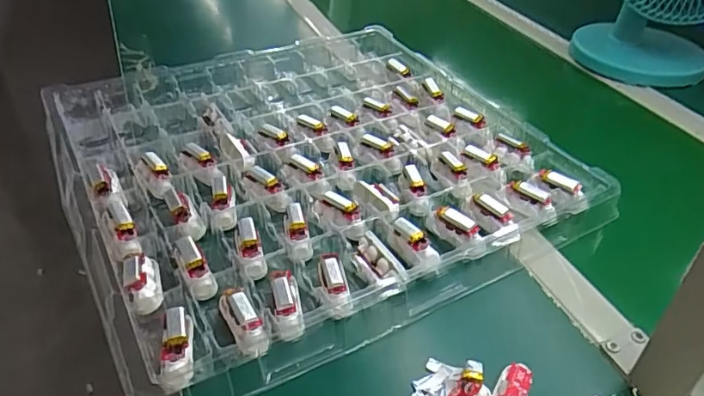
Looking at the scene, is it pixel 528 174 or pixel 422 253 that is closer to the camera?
pixel 422 253

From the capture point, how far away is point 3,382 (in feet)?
4.089

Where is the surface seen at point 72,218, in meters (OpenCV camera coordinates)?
(-0.249, 0.019, 0.484)

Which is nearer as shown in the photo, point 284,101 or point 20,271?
point 284,101

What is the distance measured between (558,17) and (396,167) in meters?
0.786

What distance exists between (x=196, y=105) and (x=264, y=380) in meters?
0.376

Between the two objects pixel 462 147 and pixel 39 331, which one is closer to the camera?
pixel 462 147

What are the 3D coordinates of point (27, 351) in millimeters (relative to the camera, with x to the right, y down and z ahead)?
(-781, 371, 1300)

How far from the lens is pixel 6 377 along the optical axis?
1257 mm

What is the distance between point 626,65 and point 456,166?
43.1 cm

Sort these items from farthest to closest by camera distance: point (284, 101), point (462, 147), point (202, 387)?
point (284, 101)
point (462, 147)
point (202, 387)

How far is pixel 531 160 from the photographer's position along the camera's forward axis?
569 mm

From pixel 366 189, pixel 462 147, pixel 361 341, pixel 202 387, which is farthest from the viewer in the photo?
pixel 462 147

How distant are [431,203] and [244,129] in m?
0.238

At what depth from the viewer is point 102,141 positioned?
0.609 m

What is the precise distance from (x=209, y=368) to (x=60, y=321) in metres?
1.170

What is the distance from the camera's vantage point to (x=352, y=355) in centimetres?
39.2

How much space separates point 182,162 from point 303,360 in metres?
0.274

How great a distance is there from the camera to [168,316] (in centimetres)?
38.8

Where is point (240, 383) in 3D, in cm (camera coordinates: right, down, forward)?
(-7.7, 12.8, 36.7)

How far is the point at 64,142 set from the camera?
55.8 centimetres

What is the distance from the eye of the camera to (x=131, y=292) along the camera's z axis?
405mm

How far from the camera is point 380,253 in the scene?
454 millimetres
